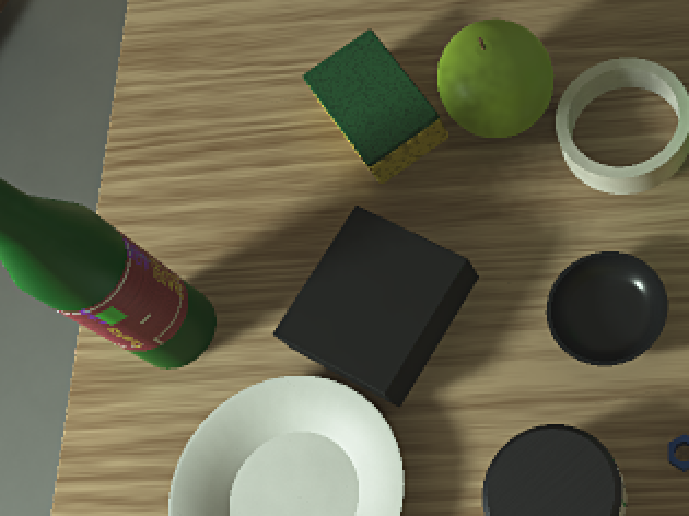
**How far off is the sponge @ [377, 106] from the box @ [377, 305], in cm?**
~14.9 cm

**How far off is the can @ [554, 497] from the surface at [265, 403], in cm?**
~21.0 cm

**How far off is the surface at [335, 60] from the surface at [132, 291], in cm?**
~22.8 cm

